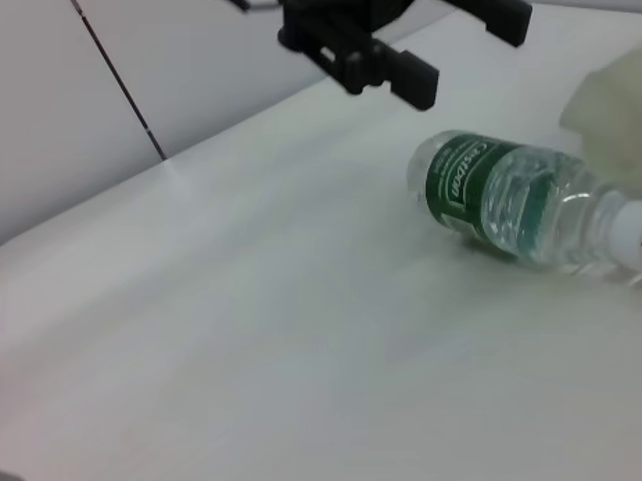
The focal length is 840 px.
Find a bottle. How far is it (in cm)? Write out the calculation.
Location: (531, 201)
Endpoints: (522, 259), (568, 155)
Size in pixels = √((568 - 522)² + (259 - 155)²) = 114 px
Real size ≈ 6.0 cm
Distance = focal length × real size / size in pixels = 840 × 6.0 / 114 = 44.2 cm
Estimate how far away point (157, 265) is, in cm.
66.3
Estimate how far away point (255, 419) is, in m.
0.439
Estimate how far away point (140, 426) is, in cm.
47.4
